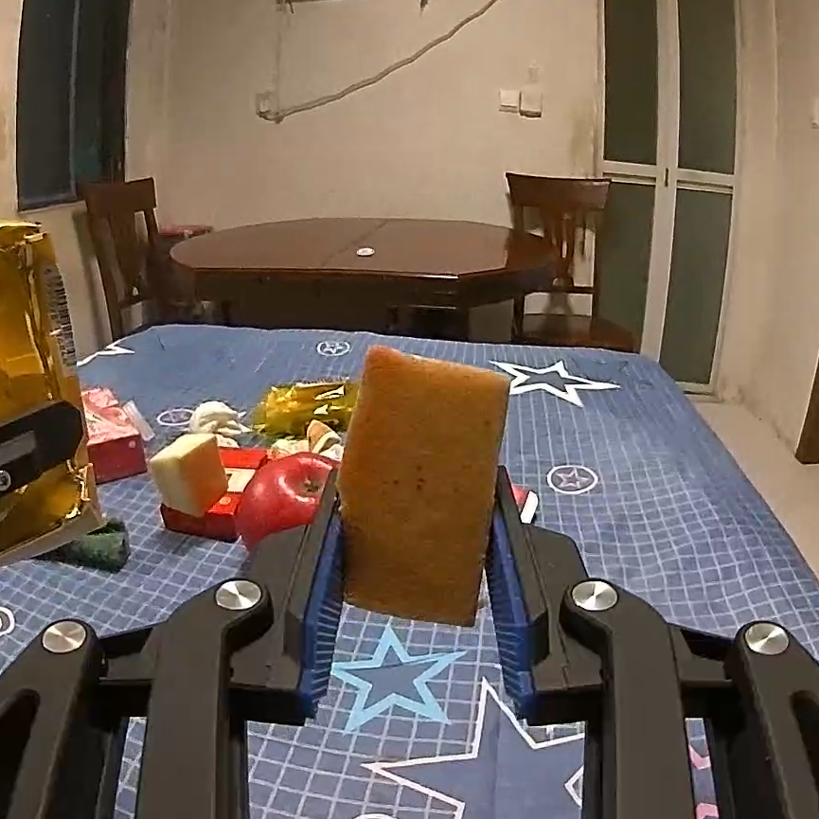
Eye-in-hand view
Give me a length estimate for the orange-brown sponge near (425, 432).
0.048 m

Now find how far the orange-brown sponge near (425, 432) is from the red apple near (283, 491).
0.238 m

Determine whether the orange-brown sponge near (425, 432) is narrower than 0.01 m. Return a boolean.
False

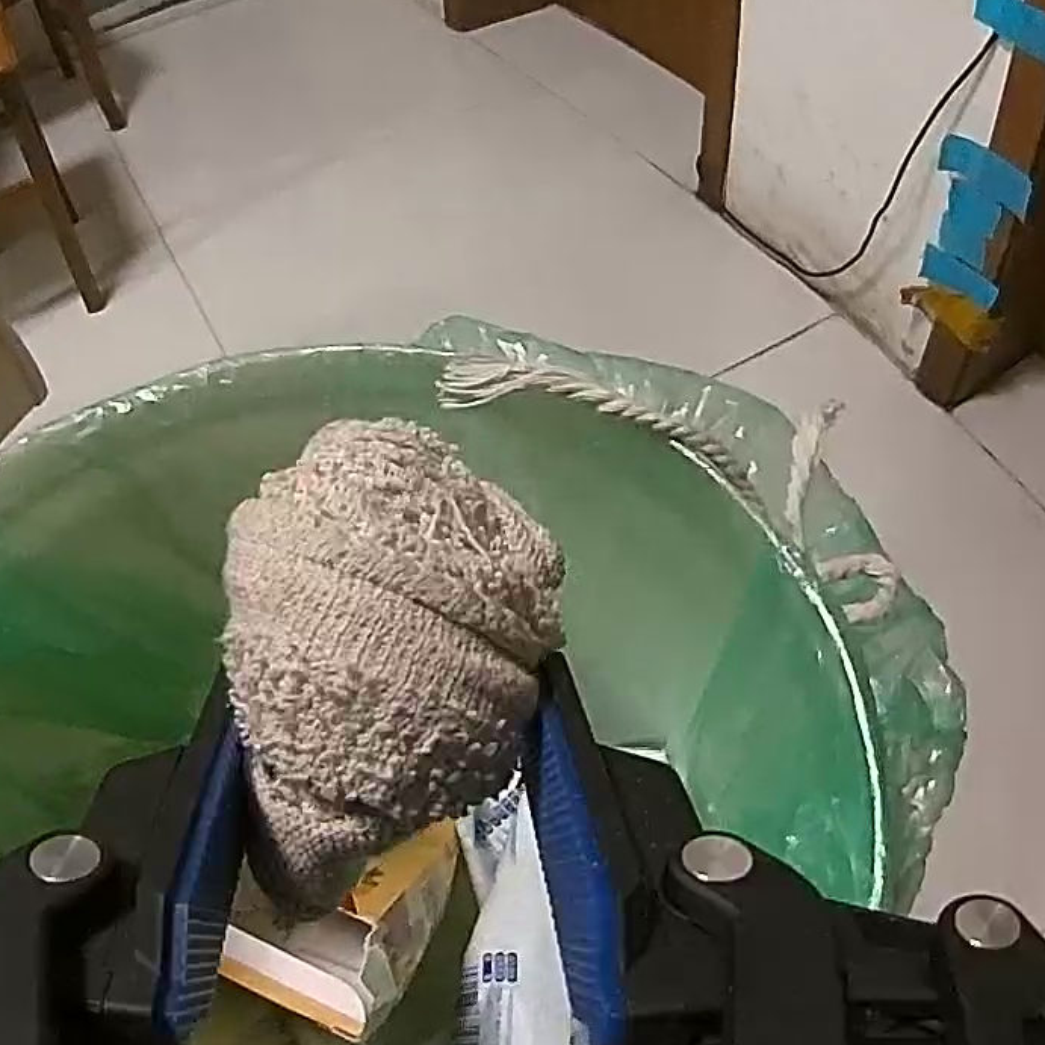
Determine whether the balled grey knitted rag is narrower than 0.02 m. Return a boolean.
False

